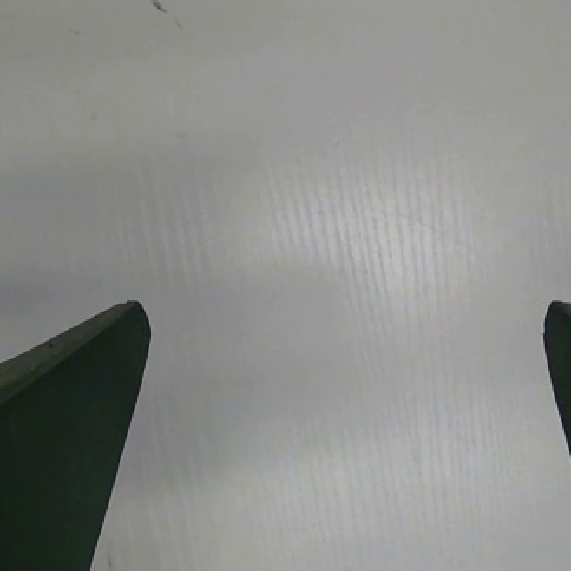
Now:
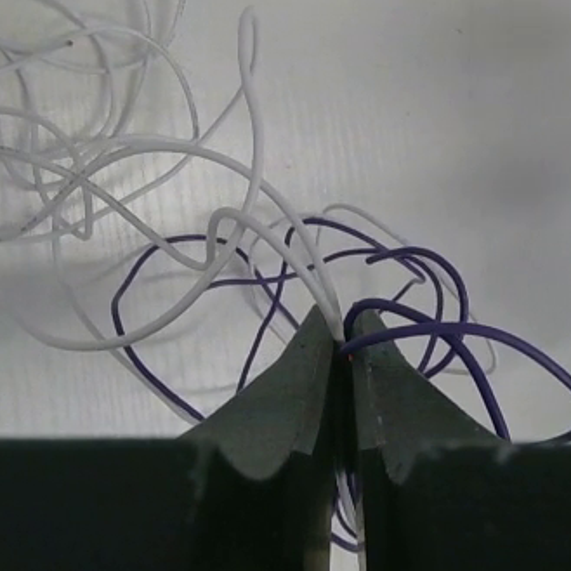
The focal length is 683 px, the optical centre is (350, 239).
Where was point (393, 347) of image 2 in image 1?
on the gripper
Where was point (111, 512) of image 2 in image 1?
on the gripper
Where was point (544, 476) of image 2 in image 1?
on the gripper
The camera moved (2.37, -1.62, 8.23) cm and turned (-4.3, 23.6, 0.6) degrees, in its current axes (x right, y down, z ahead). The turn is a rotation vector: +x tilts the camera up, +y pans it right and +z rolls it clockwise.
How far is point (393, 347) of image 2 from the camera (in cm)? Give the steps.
Same point in image 1: it moves with the camera, so can't triangulate
Depth ≈ 11.4 cm
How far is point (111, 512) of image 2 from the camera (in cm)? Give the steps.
Same point in image 1: it moves with the camera, so can't triangulate
Depth ≈ 3.1 cm
